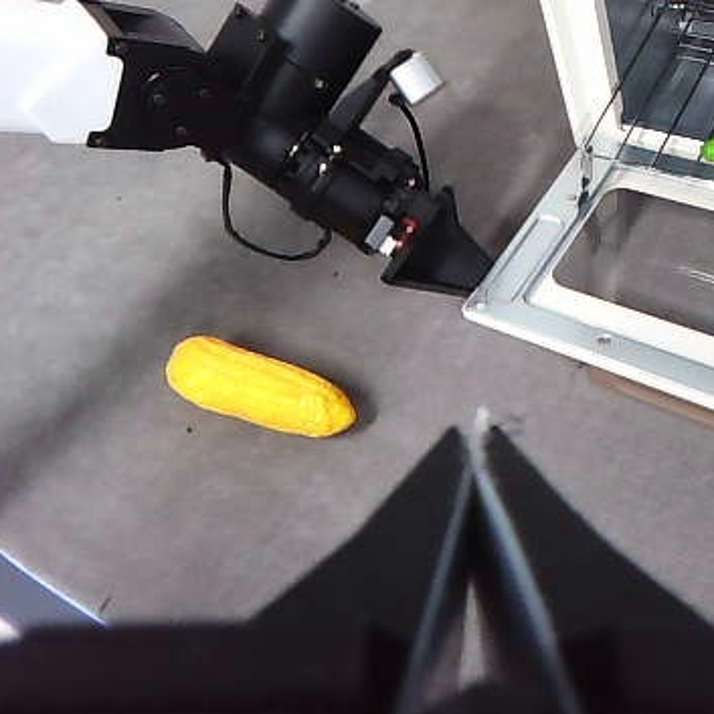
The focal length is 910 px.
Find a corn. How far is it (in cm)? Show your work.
Location: (233, 381)
Endpoints: (250, 421), (272, 358)
Size in the image = sqrt((272 - 250)^2 + (421 - 358)^2) = 67 px
True size: about 4.0 cm
Depth = focal length * true size / size in the image = 910 * 4.0 / 67 = 54.3 cm
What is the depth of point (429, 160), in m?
0.67
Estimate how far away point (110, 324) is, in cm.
65.8
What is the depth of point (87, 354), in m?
0.65
